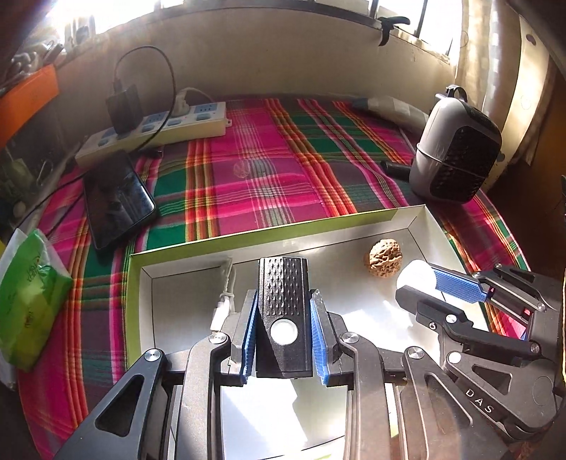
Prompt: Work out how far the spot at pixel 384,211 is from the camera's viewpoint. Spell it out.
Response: six inches

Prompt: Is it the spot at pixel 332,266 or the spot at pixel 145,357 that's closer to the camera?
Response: the spot at pixel 145,357

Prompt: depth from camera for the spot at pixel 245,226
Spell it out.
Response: seven inches

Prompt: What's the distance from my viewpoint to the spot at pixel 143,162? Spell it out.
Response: nine inches

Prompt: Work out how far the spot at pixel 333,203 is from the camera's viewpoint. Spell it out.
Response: eight inches

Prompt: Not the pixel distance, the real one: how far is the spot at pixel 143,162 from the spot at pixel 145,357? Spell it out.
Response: ten inches

